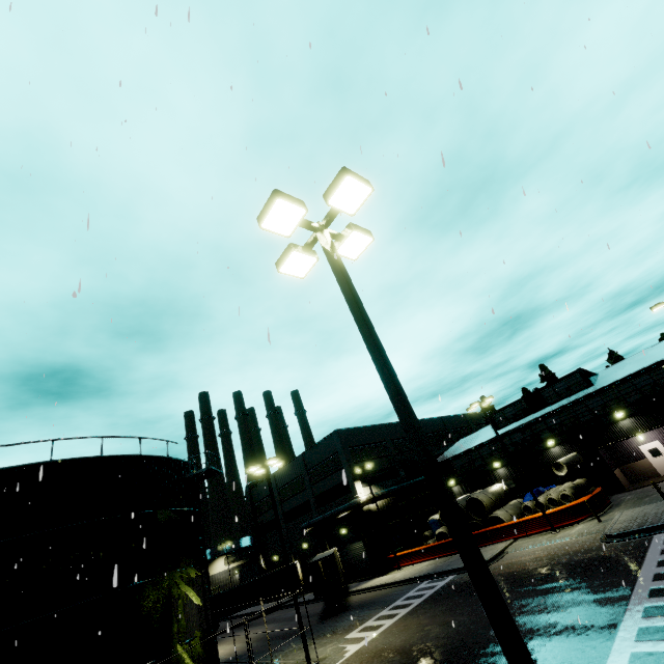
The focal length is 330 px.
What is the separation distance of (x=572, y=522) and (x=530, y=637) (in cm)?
1558

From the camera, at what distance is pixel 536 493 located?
94.4ft

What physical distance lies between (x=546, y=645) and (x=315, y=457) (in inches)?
1342

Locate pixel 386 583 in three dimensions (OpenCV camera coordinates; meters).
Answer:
(4.58, 21.14, 27.89)

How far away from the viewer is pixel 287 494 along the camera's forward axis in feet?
154

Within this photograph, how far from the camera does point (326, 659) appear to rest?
54.7 feet

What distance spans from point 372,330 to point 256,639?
114 ft

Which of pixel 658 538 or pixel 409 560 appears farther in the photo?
pixel 409 560

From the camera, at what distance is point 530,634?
38.5ft

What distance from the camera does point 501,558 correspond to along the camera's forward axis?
22.8m

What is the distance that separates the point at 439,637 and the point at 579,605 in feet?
19.2

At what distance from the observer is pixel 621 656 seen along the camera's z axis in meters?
8.87

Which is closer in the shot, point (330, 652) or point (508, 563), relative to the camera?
point (330, 652)

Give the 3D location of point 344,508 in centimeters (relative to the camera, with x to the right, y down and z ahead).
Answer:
(142, 1935, 3631)

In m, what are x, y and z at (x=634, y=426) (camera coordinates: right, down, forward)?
(25.18, 7.90, 27.64)

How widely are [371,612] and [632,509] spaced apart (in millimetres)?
17943

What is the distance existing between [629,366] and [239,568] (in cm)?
7382

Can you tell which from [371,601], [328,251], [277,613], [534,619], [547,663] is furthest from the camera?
[277,613]

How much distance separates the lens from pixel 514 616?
44.4 feet

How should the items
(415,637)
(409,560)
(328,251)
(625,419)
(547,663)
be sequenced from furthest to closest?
(409,560) > (625,419) > (415,637) > (547,663) > (328,251)

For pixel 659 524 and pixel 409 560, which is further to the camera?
pixel 409 560

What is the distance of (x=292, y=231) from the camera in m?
6.21

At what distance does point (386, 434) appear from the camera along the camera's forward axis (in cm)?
4531
